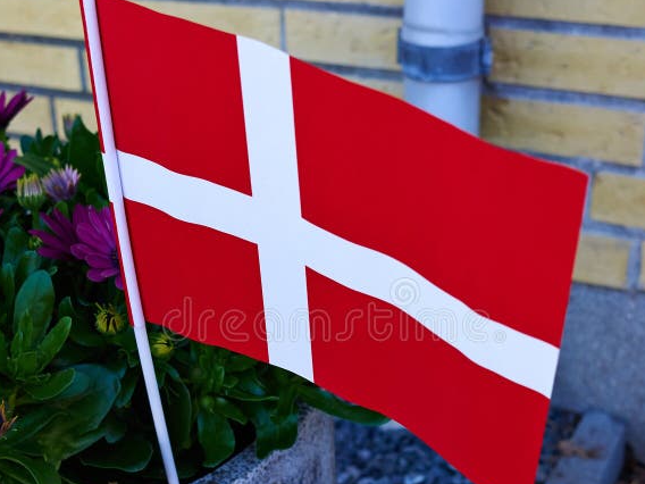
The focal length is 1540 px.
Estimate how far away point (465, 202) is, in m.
0.821
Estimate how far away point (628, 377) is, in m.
1.481
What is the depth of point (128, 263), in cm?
93.1
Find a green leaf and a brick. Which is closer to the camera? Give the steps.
Green leaf: at (78, 412), depth ≈ 92.4 cm
Brick: at (604, 66), depth ≈ 135.4 cm
Depths: 92.4 < 135.4
Closer to the camera: green leaf
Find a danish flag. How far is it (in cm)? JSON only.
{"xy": [342, 236], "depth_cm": 87.5}
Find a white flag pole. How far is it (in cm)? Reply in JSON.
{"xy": [123, 227], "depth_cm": 92.4}
